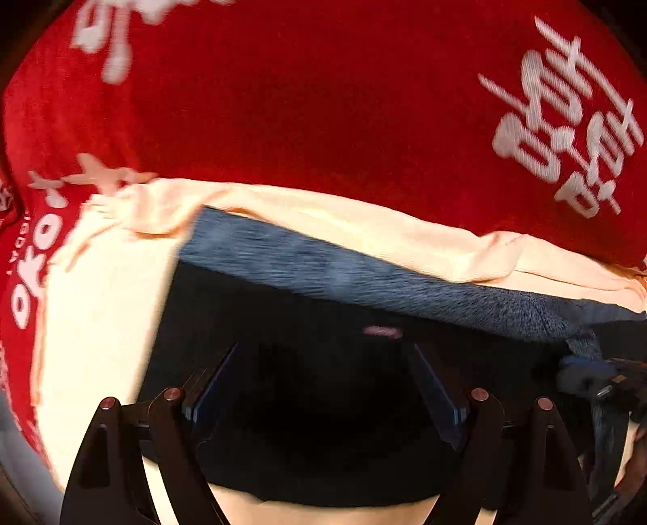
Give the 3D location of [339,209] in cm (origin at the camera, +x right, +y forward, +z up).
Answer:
(1.4, 19.3, 4.9)

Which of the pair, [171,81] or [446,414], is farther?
[171,81]

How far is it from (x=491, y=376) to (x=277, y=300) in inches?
6.99

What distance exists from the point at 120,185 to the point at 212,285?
0.573 ft

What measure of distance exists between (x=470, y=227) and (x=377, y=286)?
0.343ft

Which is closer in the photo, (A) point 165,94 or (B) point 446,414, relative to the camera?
(B) point 446,414

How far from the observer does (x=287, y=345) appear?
0.161 m

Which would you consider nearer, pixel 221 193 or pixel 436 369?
pixel 436 369

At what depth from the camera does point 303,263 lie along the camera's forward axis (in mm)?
182

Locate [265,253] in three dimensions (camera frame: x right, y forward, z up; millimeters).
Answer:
(-42, 183, 14)

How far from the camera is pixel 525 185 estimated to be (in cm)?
14.0

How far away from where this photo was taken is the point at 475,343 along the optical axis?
0.162m

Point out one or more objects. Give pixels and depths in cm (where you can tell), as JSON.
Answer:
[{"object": "red cover", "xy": [324, 101]}, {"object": "cream sheet", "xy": [101, 291]}, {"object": "pants", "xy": [332, 364], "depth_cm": 15.7}]

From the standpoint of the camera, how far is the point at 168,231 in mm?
185

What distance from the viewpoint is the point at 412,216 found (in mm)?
194

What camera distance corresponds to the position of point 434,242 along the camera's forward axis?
19.0 centimetres

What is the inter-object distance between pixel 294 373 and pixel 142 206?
205mm

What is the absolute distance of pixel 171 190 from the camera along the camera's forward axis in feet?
0.629
